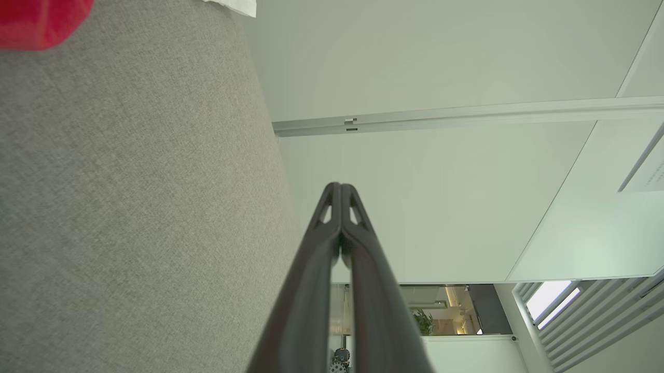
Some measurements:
### What is the depth value of the surface at x=166, y=291? (Unit: meters) Format: JSON
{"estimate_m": 0.16}

### What margin of depth does the surface at x=521, y=32 have over the surface at x=216, y=113? (Unit: meters) Format: JSON
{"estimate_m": 0.35}

### Is the surface at x=132, y=318 farther from the camera than the surface at x=439, y=190, or is it the other way around? Format: JSON
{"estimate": "surface at x=439, y=190"}

